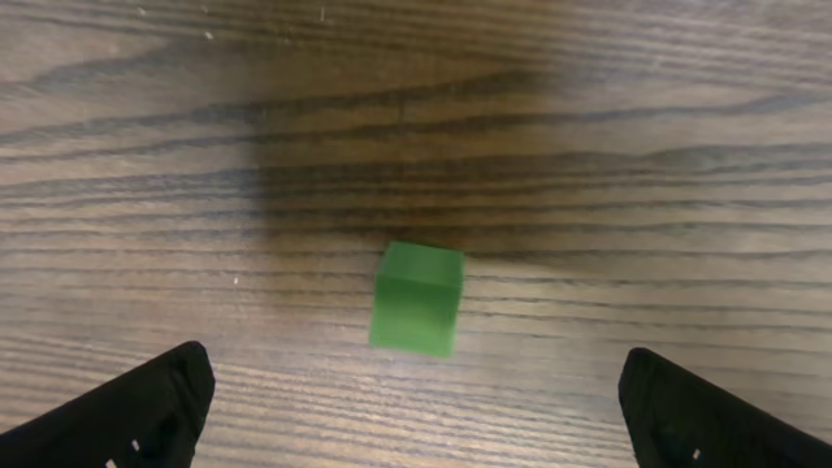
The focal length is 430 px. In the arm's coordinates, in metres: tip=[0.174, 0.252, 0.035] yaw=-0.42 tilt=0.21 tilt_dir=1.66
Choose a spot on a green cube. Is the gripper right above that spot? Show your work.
Green cube: at (416, 298)
Spot straight below the gripper: (425, 320)
Gap right in the picture ≈ -0.003 m
Gap up in the picture ≈ 0.006 m
Picture right, in the arm's axes = (cos(yaw), sin(yaw)) = (cos(-0.42), sin(-0.42)) = (0.913, -0.408)
Picture up, in the arm's axes = (-sin(yaw), cos(yaw)) = (0.408, 0.913)
Move = gap right × picture right + gap up × picture up = -0.003 × (0.913, -0.408) + 0.006 × (0.408, 0.913) = (0.000, 0.007) m
New position = tip + move = (0.174, 0.252) + (0.000, 0.007) = (0.174, 0.259) m
Distance to move = √(0.000² + 0.007²) = 0.007 m
Lined up (within 0.02 m)? 0.007 < 0.02, so yes
